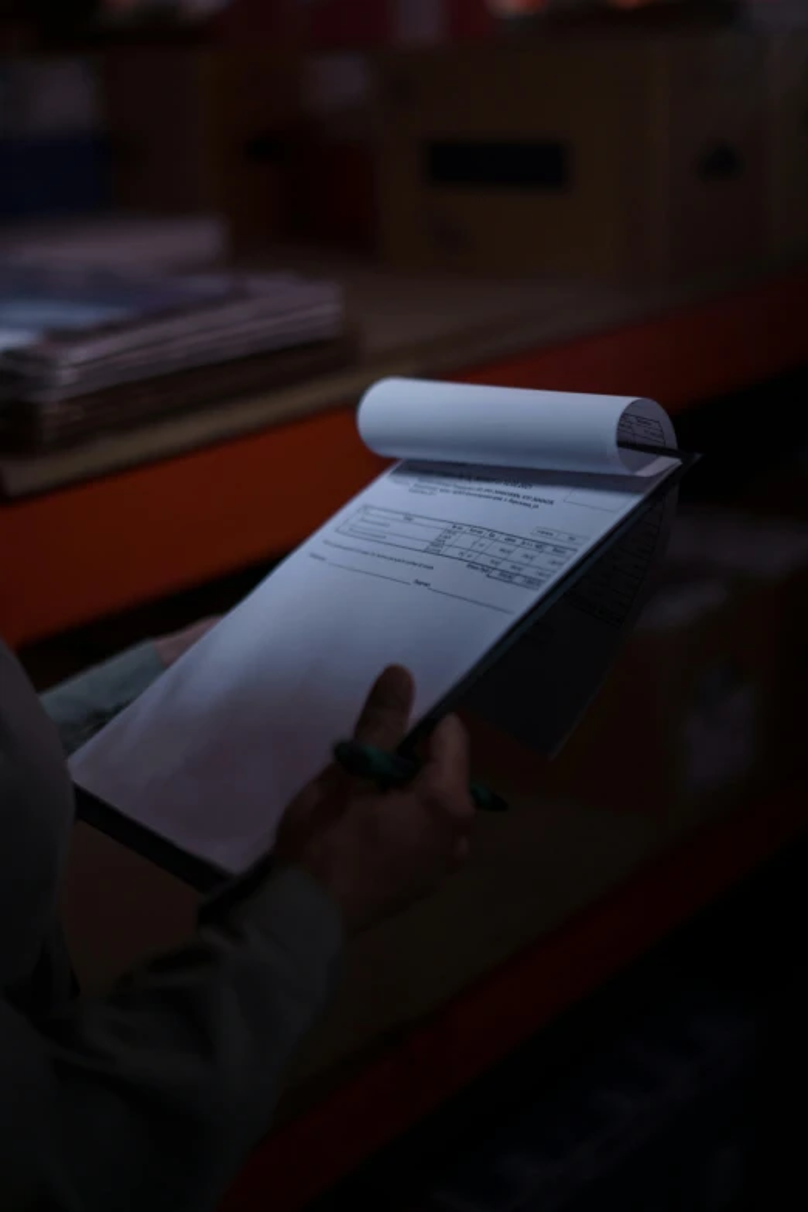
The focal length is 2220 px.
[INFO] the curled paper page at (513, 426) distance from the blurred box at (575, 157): 1.0 m
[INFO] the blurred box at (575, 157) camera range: 2.2 m
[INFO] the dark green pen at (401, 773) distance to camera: 1.1 m
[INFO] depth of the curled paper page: 1.3 m
